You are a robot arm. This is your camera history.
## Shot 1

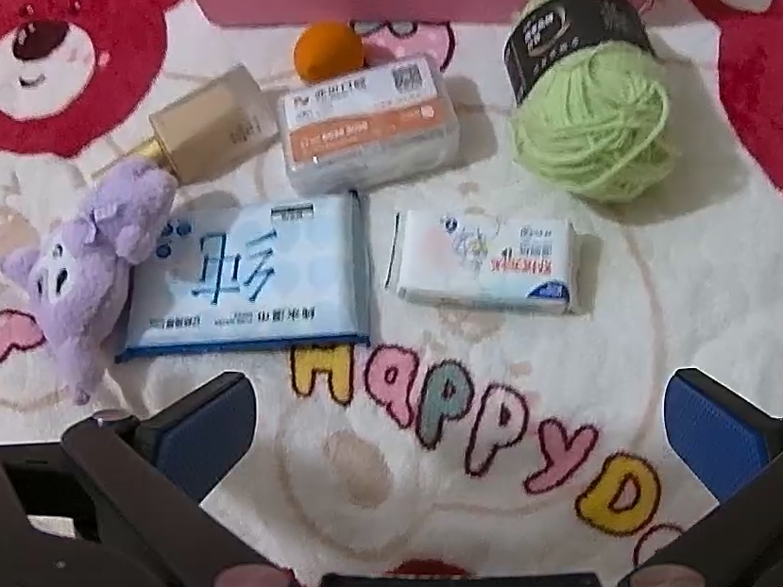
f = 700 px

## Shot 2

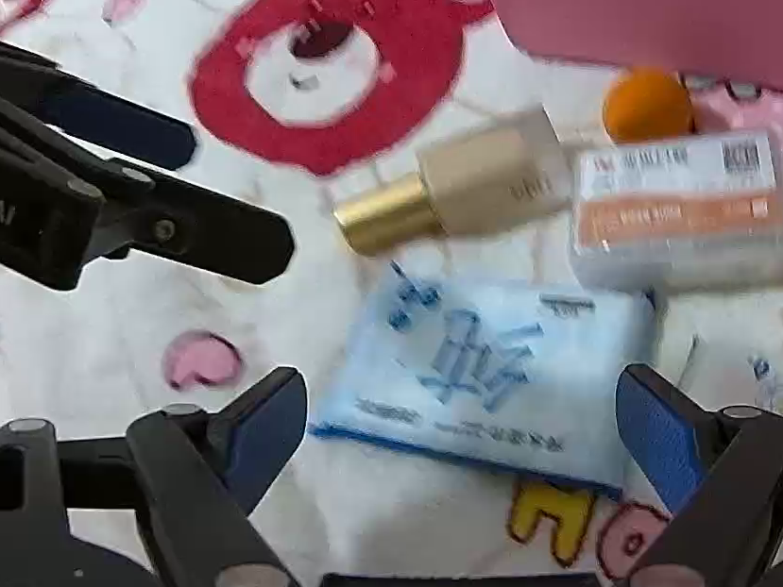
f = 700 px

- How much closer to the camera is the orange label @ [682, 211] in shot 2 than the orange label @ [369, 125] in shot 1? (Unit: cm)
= 7.0
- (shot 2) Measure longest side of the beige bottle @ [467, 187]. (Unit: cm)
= 11.3
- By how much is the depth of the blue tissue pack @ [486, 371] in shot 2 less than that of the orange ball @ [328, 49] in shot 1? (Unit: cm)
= 7.9
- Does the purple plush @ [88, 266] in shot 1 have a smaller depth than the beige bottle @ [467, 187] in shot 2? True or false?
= true
